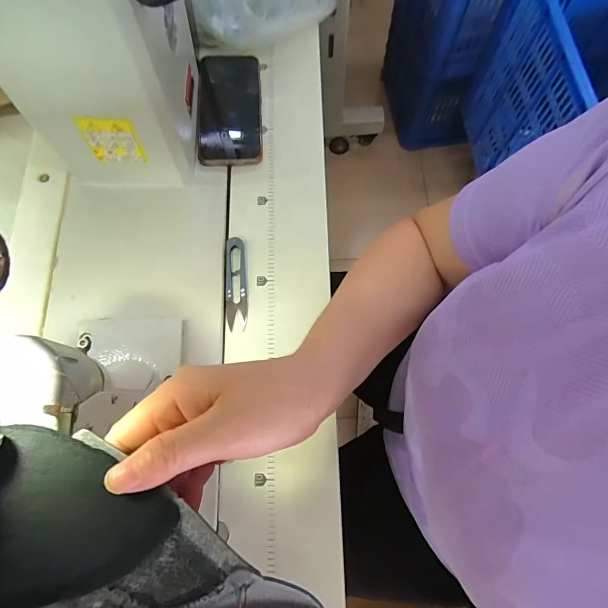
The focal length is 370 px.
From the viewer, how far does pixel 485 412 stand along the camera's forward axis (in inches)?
8.61

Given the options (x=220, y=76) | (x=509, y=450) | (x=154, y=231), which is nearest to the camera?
(x=509, y=450)

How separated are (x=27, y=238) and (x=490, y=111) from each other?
1.136 meters

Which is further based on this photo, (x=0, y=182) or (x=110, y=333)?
(x=0, y=182)

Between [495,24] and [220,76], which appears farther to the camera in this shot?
[495,24]

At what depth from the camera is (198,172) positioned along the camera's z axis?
436 mm

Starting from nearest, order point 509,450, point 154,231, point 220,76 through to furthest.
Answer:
point 509,450 < point 154,231 < point 220,76

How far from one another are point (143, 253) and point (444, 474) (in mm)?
355

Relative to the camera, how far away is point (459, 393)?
0.238 meters

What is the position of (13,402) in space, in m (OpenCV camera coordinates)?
(-0.151, 0.051, 0.194)

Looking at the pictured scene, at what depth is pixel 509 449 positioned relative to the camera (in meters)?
0.199

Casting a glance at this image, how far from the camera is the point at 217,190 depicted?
43.2 cm

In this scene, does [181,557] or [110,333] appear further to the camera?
[110,333]

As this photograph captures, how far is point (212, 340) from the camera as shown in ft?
1.268

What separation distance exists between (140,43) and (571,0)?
1.206m

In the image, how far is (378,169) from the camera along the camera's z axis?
4.305ft

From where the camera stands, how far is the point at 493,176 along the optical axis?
280 mm

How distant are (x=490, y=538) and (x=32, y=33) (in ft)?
1.398

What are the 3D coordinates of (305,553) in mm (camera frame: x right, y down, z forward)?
(2, 233, 347)

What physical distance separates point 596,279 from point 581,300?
1.2 cm

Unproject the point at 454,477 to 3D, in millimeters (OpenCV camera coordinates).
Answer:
(92, 106, 226)

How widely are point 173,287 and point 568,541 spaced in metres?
0.365

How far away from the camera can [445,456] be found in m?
0.237
